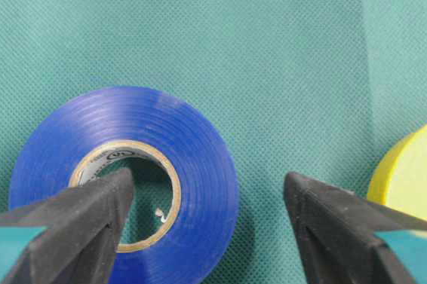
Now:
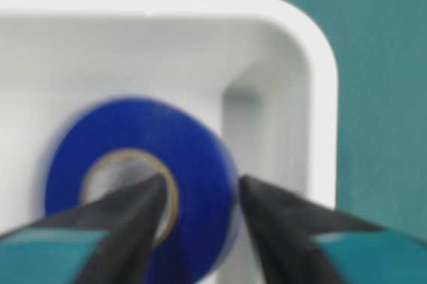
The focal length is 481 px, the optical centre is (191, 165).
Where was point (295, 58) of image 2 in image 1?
out of view
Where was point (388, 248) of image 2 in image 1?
on the gripper
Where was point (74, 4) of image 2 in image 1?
out of view
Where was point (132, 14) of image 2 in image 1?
out of view
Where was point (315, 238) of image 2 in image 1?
on the gripper
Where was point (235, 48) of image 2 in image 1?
out of view
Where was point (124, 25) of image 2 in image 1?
out of view
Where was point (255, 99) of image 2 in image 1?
out of view
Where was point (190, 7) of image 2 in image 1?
out of view
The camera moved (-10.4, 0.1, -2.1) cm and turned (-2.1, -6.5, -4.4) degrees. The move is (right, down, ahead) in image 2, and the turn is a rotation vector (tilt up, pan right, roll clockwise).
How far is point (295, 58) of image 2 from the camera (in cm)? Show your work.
Match in image 1: out of view, so can't triangulate
Depth by eye ≈ 17.0 cm
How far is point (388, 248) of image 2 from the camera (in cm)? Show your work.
Match in image 1: it moves with the camera, so can't triangulate
Depth by eye ≈ 9.4 cm
